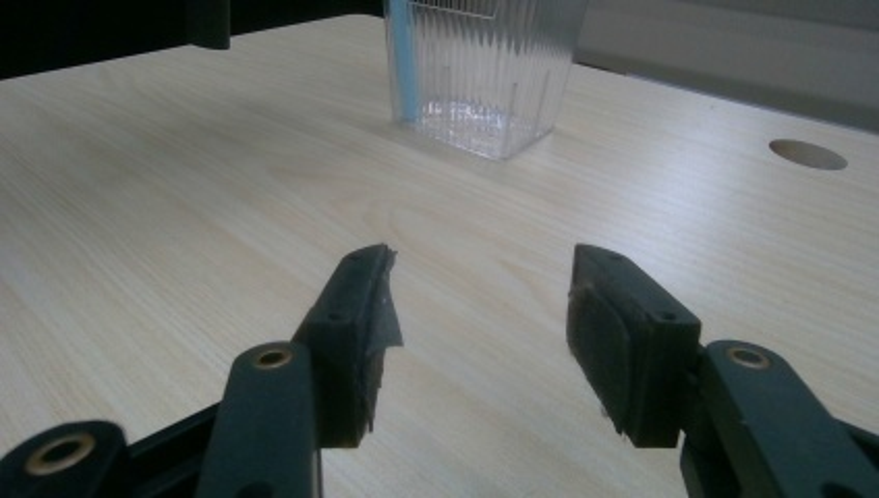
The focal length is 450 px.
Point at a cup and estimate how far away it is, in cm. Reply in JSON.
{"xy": [479, 52], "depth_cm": 25.8}
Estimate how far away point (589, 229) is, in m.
0.24
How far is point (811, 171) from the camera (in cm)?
30.2
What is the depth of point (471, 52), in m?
0.26
